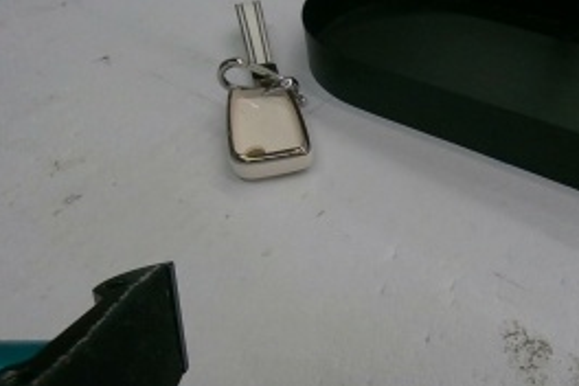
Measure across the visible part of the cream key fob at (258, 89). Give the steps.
Real size ~ 3.8 cm
Opposite edges: (229, 94), (297, 84)
Size in the image = sqrt((297 - 229)**2 + (94 - 84)**2) = 69 px
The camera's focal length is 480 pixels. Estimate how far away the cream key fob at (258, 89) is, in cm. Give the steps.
Distance from the camera = focal length * real size / size in the image = 480 * 3.8 / 69 = 26.4 cm
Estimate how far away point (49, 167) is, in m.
0.254
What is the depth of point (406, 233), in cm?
21.3
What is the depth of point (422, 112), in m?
0.249
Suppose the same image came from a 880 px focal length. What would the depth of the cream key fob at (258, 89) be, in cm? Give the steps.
Distance from the camera = focal length * real size / size in the image = 880 * 3.8 / 69 = 48.5 cm
